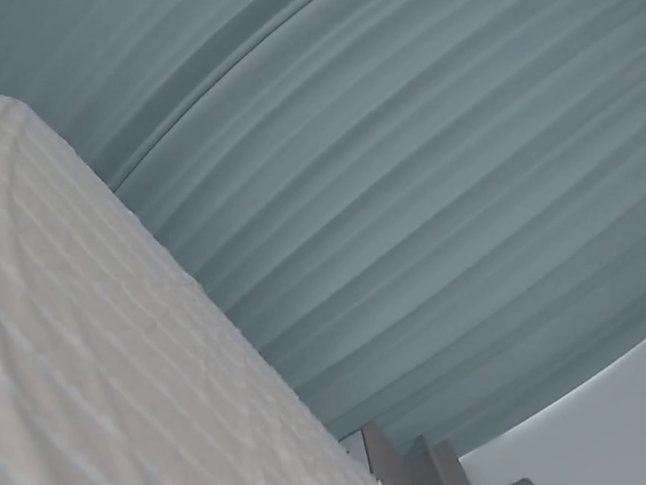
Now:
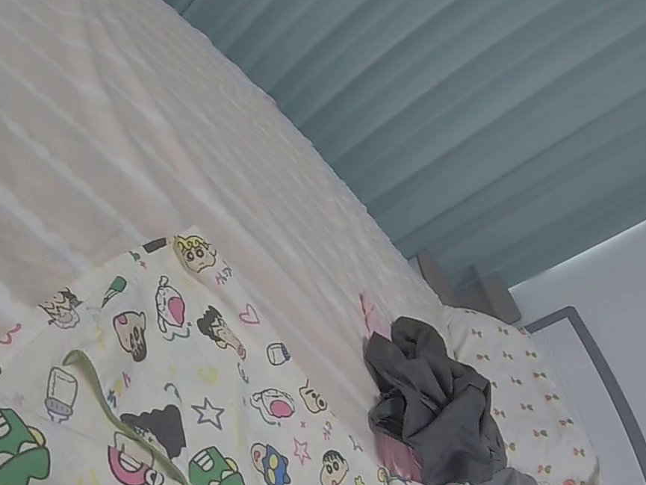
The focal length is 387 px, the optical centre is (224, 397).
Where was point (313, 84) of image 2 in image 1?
[249, 260]
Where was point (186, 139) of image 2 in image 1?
[33, 388]
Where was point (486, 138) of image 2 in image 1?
[430, 309]
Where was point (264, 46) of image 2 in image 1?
[200, 219]
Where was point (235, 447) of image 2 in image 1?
out of view
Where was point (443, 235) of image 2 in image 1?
[388, 408]
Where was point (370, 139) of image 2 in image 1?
[308, 315]
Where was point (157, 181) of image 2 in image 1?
out of view
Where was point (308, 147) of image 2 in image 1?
[231, 338]
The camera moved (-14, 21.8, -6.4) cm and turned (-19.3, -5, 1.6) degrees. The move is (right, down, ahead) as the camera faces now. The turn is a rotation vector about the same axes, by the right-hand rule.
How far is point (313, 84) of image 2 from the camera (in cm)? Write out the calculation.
In image 1: (249, 260)
Lens distortion: too large to triangulate
Estimated depth ≈ 108.4 cm
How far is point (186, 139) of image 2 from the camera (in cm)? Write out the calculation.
In image 1: (33, 388)
Lens distortion: too large to triangulate
Estimated depth ≈ 49.1 cm
